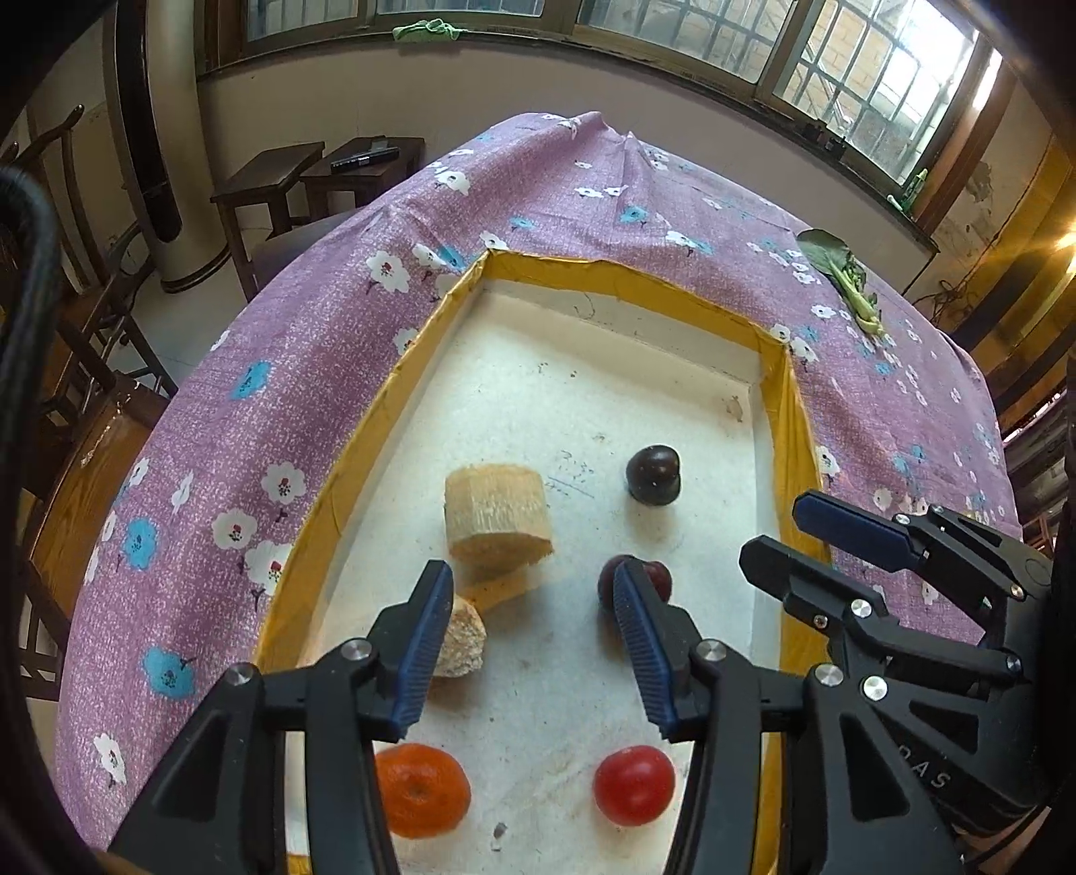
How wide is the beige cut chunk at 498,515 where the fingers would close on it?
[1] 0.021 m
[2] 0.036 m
2
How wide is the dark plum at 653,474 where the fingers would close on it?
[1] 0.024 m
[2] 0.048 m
1
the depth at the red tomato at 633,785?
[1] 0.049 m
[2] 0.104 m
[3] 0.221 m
2
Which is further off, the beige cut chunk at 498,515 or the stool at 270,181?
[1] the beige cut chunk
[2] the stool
2
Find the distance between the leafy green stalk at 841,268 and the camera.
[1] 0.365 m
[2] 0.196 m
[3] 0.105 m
1
